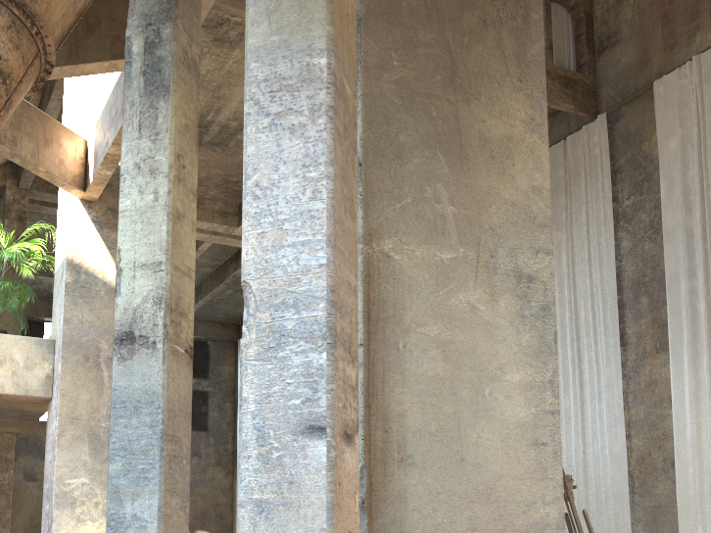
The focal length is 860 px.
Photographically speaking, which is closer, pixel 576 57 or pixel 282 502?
pixel 282 502

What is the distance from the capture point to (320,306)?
2.79m

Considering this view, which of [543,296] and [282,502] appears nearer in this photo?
[282,502]

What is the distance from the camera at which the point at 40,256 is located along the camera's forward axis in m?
11.2

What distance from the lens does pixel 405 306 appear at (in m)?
3.87

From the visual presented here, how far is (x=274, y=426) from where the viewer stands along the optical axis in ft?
8.85

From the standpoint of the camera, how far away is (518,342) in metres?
4.12

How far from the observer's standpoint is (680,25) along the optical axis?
1419 cm

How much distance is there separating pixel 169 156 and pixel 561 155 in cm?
1201

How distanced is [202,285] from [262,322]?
22461mm

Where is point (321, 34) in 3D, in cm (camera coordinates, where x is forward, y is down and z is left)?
(310, -77, 12)

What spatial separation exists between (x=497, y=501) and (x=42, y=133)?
7.71 m

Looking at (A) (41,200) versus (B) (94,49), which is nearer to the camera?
(B) (94,49)

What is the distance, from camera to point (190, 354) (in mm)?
4649

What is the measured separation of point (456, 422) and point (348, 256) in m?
1.18

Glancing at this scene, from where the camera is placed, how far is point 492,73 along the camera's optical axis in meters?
4.53

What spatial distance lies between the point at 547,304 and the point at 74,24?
4.29m

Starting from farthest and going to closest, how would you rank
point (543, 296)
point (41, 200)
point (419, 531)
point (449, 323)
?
point (41, 200), point (543, 296), point (449, 323), point (419, 531)

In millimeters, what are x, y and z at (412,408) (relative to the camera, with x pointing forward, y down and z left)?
(3729, 612, -252)

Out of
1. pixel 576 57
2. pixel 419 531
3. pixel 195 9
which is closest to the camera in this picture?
pixel 419 531

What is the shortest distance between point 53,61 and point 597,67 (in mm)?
11356

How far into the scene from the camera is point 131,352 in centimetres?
444

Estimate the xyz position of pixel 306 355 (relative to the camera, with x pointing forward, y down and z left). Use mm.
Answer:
(2745, 280, 157)
